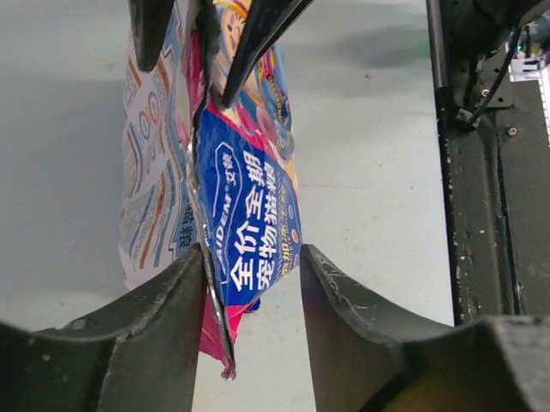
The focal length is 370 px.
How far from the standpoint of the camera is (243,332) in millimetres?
416

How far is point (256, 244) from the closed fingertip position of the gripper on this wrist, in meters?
0.071

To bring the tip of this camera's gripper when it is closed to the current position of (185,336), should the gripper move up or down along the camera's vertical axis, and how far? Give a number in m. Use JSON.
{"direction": "down", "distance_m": 0.020}

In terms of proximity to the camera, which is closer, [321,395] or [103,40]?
[321,395]

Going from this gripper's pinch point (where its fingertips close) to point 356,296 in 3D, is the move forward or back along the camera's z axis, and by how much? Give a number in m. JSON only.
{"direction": "back", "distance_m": 0.056}

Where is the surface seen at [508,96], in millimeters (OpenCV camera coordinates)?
(283, -133, 462)

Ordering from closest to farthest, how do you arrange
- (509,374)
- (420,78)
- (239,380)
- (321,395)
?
1. (509,374)
2. (321,395)
3. (239,380)
4. (420,78)

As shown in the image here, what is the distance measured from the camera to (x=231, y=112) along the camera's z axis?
0.676ft

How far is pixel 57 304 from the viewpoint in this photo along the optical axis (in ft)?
1.408

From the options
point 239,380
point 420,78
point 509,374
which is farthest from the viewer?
point 420,78

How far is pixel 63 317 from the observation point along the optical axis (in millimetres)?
425

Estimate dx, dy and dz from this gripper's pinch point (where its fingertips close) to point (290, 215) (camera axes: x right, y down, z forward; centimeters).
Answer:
(2.1, -1.1, 13.2)

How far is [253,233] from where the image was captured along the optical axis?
217mm

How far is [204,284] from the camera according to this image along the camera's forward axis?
0.143m

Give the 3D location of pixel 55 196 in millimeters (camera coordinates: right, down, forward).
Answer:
(-285, -12, 461)

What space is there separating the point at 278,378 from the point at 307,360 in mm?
37

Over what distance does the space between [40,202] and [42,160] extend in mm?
59

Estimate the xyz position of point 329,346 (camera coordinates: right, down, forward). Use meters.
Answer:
(0.013, 0.034, 0.090)

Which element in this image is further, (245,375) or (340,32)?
(340,32)

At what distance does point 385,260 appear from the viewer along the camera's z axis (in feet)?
1.410

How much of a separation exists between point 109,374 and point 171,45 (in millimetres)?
168

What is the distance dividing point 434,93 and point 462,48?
0.063m

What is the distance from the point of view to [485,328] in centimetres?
3.6

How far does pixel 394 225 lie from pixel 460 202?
8.0 centimetres

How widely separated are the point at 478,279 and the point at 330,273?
378 millimetres

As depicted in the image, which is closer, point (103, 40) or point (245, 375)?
point (245, 375)

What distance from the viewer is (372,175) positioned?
1.489 feet
